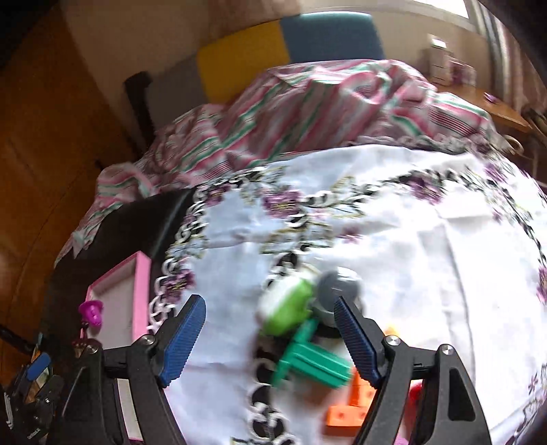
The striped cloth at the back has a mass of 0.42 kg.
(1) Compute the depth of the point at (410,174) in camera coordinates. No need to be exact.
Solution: 27 cm
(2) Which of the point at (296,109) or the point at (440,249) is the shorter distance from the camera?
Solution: the point at (440,249)
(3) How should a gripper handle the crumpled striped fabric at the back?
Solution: Pinch a raised fold gently
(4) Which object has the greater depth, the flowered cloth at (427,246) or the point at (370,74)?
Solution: the point at (370,74)
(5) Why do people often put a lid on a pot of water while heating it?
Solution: A lid traps heat so the water boils sooner.
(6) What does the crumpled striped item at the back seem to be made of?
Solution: It seems to be made of soft woven fabric.
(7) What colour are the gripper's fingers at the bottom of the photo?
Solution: Black
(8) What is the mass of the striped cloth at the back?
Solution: 0.42 kg
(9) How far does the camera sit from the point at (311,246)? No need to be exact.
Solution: 26 cm
